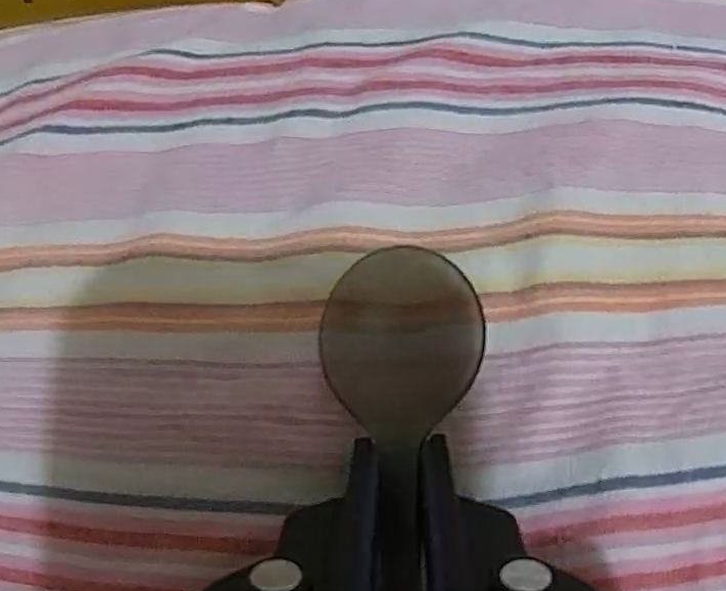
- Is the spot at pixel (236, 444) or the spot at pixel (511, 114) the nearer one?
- the spot at pixel (236, 444)
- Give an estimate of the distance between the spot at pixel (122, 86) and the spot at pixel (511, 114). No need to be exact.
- 5 in
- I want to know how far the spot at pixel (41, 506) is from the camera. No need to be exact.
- 5 in
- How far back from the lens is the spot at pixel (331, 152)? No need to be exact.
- 7 in
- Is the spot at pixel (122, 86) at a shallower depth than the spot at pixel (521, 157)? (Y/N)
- N
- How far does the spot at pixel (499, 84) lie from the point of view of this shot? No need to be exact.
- 7 in
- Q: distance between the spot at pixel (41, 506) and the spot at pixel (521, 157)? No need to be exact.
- 6 in
